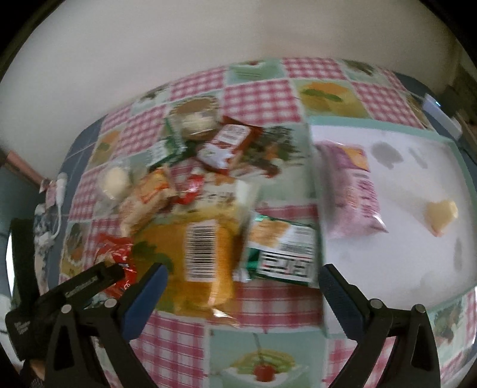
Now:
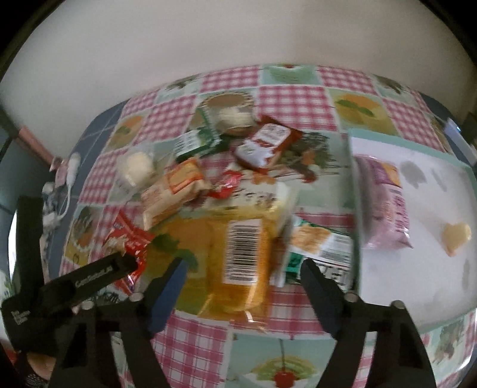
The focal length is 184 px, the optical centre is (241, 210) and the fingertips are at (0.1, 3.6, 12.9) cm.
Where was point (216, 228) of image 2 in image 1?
[177, 231]
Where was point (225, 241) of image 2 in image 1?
[185, 242]
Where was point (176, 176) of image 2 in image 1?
[146, 187]
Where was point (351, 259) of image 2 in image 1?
[315, 250]
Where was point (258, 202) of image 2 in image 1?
[219, 202]
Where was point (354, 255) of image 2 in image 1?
[317, 246]
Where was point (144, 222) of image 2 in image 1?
[123, 232]
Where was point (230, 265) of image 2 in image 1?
[191, 264]
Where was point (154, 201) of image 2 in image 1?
[129, 212]
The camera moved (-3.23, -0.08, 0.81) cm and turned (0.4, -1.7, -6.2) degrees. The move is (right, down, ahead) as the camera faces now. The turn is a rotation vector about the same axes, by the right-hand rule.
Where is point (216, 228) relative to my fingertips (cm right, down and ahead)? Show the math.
Same point in image 1: (177, 231)
Lens distortion: too large to triangulate
Estimated depth ≈ 14.3 cm
Right of the camera = (x − centre x) × depth ÷ focal length = (216 − 241) × 14.3 ÷ 184 = -1.9 cm
Down from the camera = (y − centre y) × depth ÷ focal length = (228 − 210) × 14.3 ÷ 184 = 1.4 cm
Offset = (right, down, depth) − fingertips = (-1.9, 1.4, 14.3) − (0.1, 3.6, 12.9) = (-2.0, -2.2, 1.4) cm
Is that point where the fingertips would close? no
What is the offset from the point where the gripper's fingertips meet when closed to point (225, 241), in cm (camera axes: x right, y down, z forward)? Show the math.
Same point in image 1: (185, 242)
Lens distortion: too large to triangulate
Estimated depth ≈ 13.6 cm
Right of the camera = (x − centre x) × depth ÷ focal length = (225 − 241) × 13.6 ÷ 184 = -1.2 cm
Down from the camera = (y − centre y) × depth ÷ focal length = (241 − 210) × 13.6 ÷ 184 = 2.3 cm
Offset = (right, down, depth) − fingertips = (-1.2, 2.3, 13.6) − (0.1, 3.6, 12.9) = (-1.3, -1.3, 0.7) cm
Is that point where the fingertips would close? maybe
